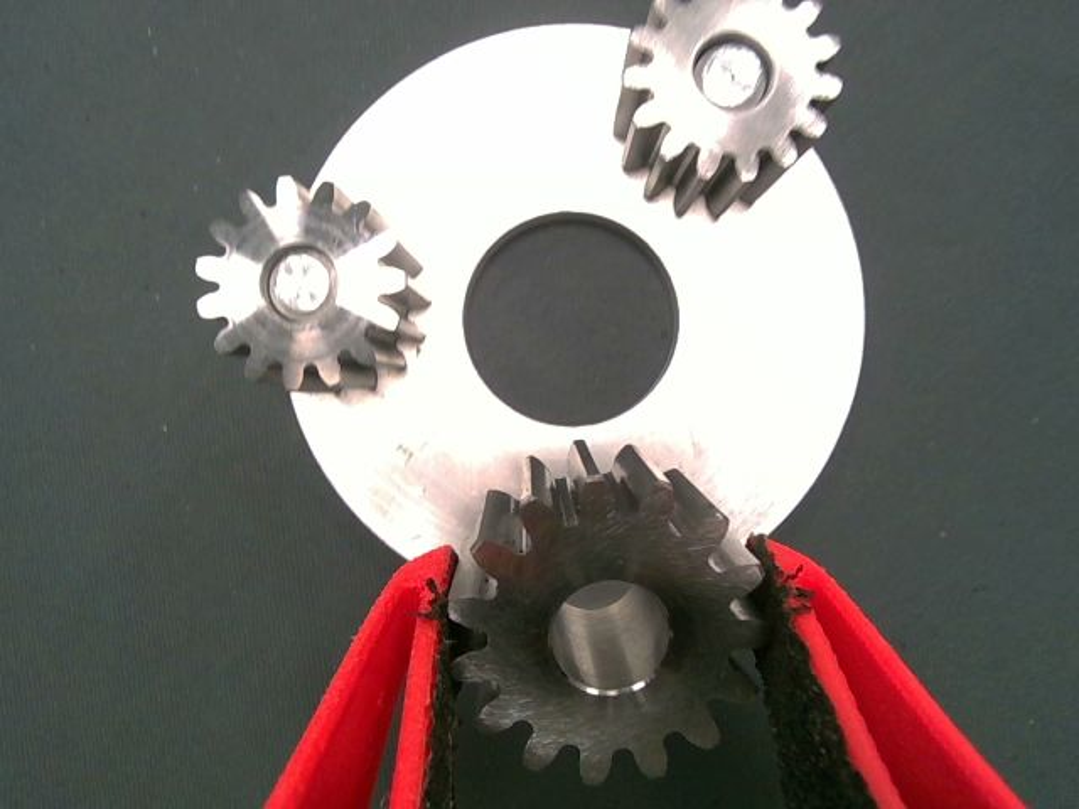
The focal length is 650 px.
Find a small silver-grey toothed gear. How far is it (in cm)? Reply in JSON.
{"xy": [312, 277], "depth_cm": 12.4}
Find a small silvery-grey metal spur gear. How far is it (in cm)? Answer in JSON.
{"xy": [616, 619], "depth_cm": 9.3}
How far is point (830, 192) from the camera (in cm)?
14.9
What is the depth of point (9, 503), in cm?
15.8
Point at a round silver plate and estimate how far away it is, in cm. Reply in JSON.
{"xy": [493, 139], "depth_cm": 14.9}
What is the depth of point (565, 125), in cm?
14.9
